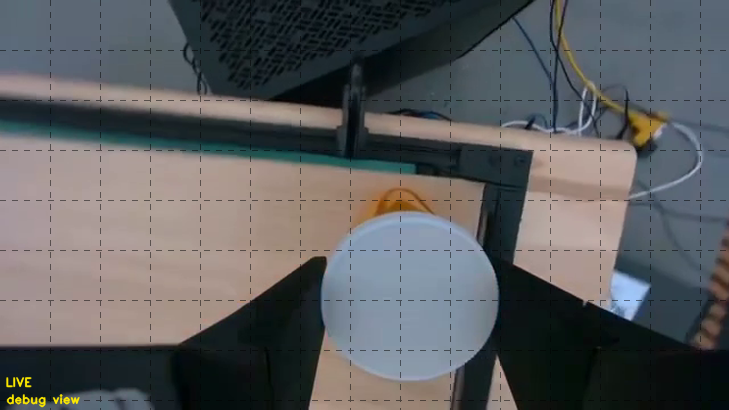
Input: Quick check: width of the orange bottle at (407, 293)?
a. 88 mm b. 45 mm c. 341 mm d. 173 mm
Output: b.
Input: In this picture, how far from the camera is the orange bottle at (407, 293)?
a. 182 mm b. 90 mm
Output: b.
